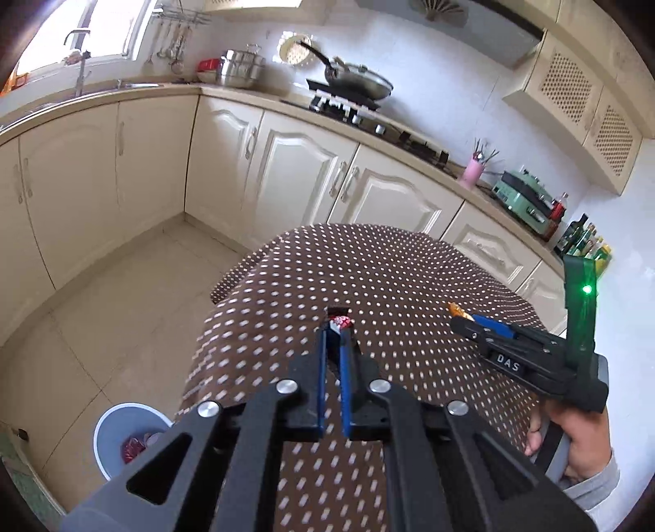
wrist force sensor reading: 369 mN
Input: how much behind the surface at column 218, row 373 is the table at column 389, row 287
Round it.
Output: By about 13 cm.
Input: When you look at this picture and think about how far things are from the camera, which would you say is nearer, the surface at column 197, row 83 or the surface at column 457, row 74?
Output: The surface at column 457, row 74 is in front.
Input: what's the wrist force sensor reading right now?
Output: the wrist force sensor reads 369 mN.
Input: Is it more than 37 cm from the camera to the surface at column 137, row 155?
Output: Yes
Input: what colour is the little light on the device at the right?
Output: the little light is green.
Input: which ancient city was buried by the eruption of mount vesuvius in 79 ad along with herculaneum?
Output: pompeii was buried along with herculaneum.
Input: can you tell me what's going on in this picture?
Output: a gripper reaches over a table with a dotted cloth in a kitchen with pale cabinets, while a hand holds another black gripper device on the right.
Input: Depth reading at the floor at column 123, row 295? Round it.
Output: Looks like 81 cm.
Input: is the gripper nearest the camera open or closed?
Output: closed, or very nearly
